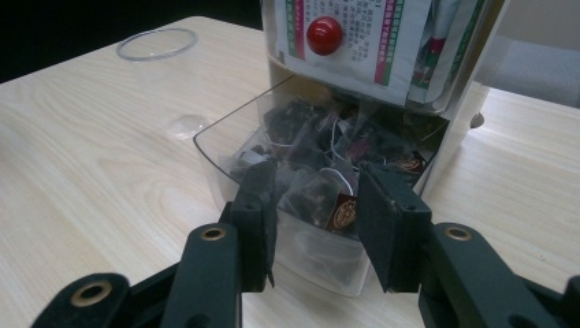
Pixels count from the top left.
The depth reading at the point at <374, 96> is 0.158 meters.
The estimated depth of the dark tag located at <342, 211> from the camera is 0.144 meters.
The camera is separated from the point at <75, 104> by 0.377 meters.
